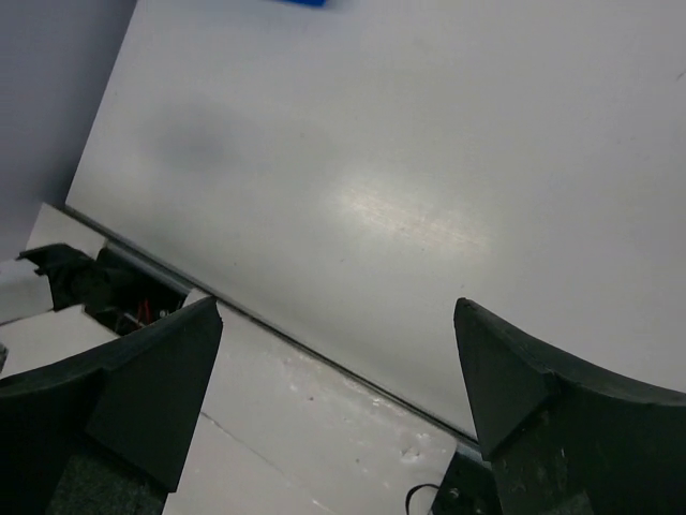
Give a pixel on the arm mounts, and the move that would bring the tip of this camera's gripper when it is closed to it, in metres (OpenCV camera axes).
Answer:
(87, 283), offset (-0.333, 0.018, 0.384)

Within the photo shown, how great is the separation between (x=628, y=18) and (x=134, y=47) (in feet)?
2.387

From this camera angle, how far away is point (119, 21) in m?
0.743

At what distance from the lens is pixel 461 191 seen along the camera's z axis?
1.518 feet

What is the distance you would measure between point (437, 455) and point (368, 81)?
0.442 m

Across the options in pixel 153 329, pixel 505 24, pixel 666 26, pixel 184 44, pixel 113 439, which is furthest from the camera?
pixel 184 44

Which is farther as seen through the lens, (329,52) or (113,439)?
(329,52)

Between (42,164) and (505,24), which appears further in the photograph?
(42,164)

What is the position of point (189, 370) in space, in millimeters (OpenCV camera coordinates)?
(-48, 34, 122)

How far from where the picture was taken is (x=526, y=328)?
42.1 cm

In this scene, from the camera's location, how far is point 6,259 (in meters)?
0.735

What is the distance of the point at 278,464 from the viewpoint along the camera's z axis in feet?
1.684

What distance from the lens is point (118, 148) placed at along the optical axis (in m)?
0.703

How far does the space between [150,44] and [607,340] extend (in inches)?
30.96

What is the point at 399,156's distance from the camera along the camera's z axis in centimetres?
49.7

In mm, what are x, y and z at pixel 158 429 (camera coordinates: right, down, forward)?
(-48, 43, 103)

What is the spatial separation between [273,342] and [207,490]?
0.737 feet

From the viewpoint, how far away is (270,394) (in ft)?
1.727
